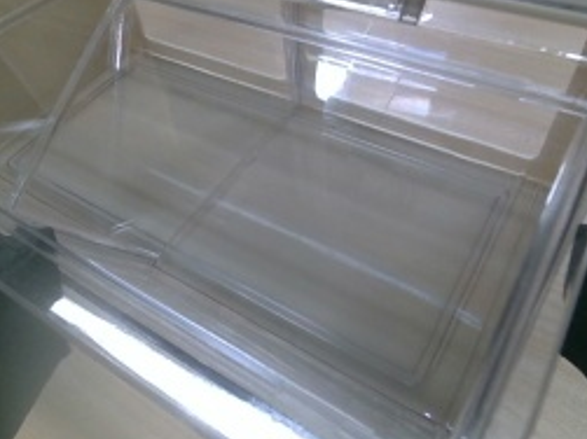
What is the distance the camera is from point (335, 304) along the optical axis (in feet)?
0.665

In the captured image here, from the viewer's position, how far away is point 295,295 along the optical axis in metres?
0.206

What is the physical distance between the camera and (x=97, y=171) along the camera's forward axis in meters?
0.258

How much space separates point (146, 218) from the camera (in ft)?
0.774

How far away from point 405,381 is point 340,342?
1.06 inches

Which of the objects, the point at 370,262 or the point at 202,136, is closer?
the point at 370,262

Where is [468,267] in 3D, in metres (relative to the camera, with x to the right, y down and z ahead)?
(0.071, 0.019, 0.210)

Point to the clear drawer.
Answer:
(263, 274)

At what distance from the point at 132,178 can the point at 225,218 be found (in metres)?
0.058

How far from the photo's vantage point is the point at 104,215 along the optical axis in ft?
0.783

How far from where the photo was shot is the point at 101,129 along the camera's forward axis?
27.7 centimetres

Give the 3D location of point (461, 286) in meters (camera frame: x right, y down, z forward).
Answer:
(0.066, 0.026, 0.205)

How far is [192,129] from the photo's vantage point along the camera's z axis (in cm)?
27.2

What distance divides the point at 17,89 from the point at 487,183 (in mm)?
252

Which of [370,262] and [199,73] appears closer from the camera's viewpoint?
[370,262]

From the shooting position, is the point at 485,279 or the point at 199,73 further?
the point at 199,73

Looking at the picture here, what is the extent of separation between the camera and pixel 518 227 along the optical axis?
221 mm

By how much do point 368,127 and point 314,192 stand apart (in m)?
0.052
